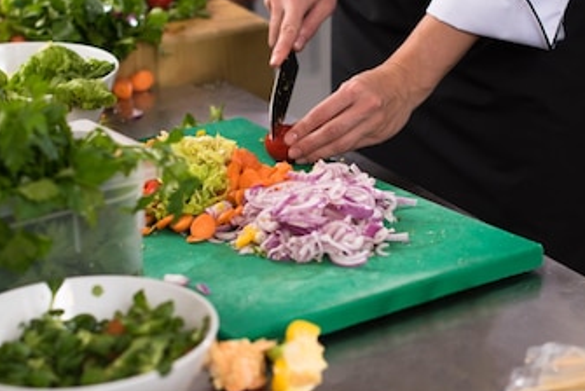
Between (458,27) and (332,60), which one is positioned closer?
(458,27)

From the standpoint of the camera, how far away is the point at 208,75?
2.39 meters

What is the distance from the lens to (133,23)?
2245 mm

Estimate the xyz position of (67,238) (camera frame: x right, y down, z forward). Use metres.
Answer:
(-0.22, 0.04, 1.36)

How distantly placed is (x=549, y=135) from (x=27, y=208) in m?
1.10

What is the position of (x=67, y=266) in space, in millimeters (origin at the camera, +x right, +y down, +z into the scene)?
(-218, 69, 1375)

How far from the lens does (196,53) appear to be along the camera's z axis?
2.36 meters

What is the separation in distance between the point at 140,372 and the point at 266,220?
0.42 meters

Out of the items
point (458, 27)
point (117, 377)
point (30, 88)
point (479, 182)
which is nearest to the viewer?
point (117, 377)

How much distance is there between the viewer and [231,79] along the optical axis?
94.6 inches

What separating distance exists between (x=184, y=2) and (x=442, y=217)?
0.92 metres

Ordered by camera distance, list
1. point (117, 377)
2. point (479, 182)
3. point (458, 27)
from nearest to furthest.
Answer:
point (117, 377) → point (458, 27) → point (479, 182)

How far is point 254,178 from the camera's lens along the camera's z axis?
5.50ft

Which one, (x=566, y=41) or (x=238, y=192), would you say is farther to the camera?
(x=566, y=41)

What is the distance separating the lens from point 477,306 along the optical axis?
1497 mm

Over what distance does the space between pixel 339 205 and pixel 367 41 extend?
786 millimetres

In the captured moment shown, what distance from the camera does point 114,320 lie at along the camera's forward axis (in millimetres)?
1275

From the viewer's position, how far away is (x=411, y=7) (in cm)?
220

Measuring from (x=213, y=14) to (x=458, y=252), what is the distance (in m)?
1.04

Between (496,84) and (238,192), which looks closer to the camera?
(238,192)

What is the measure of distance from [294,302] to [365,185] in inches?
9.1

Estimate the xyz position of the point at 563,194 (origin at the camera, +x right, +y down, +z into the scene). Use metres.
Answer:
(0.42, 0.00, 2.18)

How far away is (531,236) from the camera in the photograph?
2.17 meters
